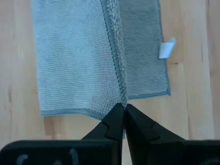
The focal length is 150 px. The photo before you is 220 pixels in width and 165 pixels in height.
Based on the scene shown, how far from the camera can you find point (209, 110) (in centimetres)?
22.6

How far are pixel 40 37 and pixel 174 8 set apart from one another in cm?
18.5

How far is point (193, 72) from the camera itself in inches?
8.65

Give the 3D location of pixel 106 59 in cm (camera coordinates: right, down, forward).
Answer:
(-0.4, -2.2, 13.9)

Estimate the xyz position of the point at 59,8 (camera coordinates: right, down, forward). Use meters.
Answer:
(-0.056, -0.082, 0.164)

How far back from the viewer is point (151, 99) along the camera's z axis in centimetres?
20.3

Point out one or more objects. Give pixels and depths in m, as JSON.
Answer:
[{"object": "small white tag", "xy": [167, 48], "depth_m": 0.207}]

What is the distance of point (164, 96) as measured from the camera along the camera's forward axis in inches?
8.17

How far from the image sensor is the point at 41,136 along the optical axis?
16.8 centimetres

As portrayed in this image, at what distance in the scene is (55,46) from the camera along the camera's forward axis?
16.1 cm

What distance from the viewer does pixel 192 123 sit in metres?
0.218

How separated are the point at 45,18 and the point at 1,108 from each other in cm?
11.0

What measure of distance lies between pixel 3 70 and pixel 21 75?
1.8cm

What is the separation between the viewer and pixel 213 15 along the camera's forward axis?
0.752 feet

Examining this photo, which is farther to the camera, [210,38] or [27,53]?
[210,38]

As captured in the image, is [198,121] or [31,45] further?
[198,121]

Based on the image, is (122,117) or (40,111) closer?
(122,117)

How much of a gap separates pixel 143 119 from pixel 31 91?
0.137m
